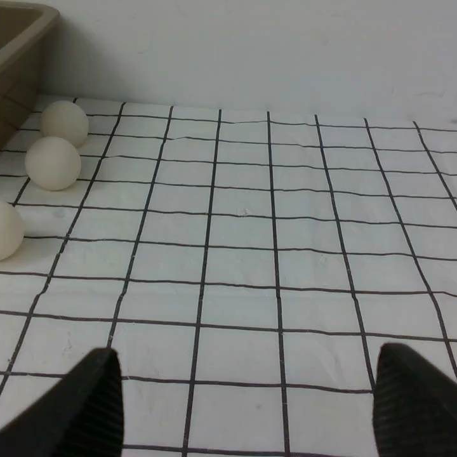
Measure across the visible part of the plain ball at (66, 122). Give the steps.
Actual size ≈ 4.0 cm
Opposite edges: (42, 113), (88, 130)
Size in pixels = √((88 − 42)² + (130 − 113)²) = 49 px
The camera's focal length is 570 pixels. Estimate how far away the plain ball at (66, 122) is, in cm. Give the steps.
Distance from the camera = focal length × actual size / size in pixels = 570 × 4.0 / 49 = 46.5 cm
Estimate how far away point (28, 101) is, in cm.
54.5
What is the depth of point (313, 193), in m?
0.463
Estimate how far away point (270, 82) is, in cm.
57.0
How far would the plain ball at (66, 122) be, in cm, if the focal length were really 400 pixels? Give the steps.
Distance from the camera = focal length × actual size / size in pixels = 400 × 4.0 / 49 = 32.7 cm
